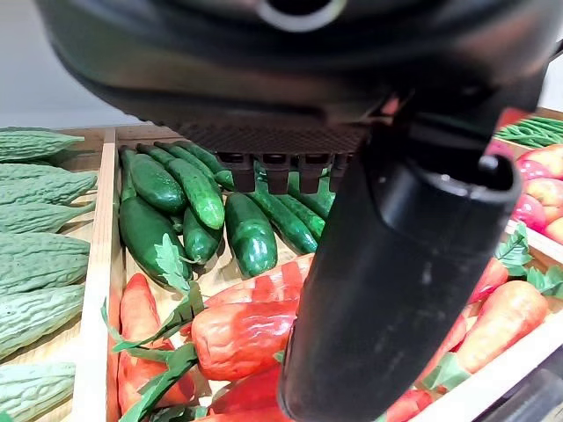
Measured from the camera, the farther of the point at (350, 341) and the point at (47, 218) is the point at (47, 218).
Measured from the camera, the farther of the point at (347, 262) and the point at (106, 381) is the point at (106, 381).
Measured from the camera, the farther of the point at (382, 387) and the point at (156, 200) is the point at (156, 200).
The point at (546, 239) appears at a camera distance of twenty-seven centimetres.
